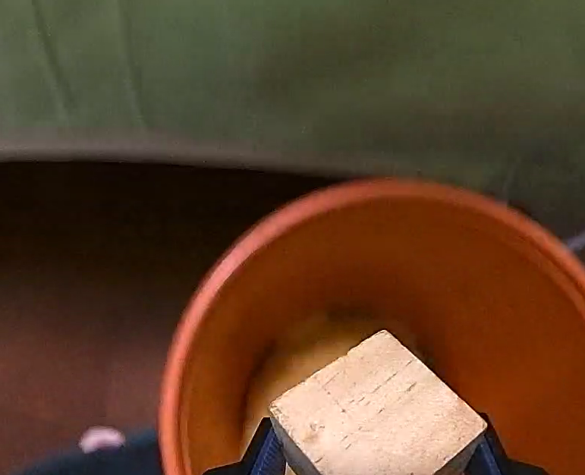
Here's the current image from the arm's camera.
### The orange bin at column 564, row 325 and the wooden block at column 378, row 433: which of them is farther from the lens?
The orange bin.

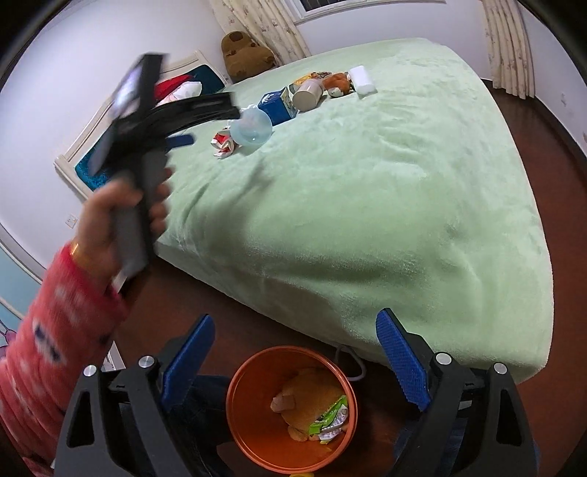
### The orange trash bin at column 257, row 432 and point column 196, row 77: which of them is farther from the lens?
Point column 196, row 77.

